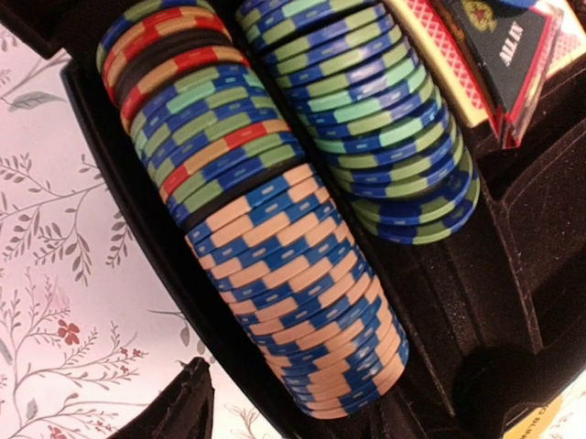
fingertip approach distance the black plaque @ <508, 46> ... 1.2 inches
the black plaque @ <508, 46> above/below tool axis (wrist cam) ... up: 4.1 inches
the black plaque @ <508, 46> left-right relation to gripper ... right
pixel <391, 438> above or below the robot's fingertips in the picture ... below
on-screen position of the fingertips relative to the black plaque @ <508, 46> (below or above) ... below
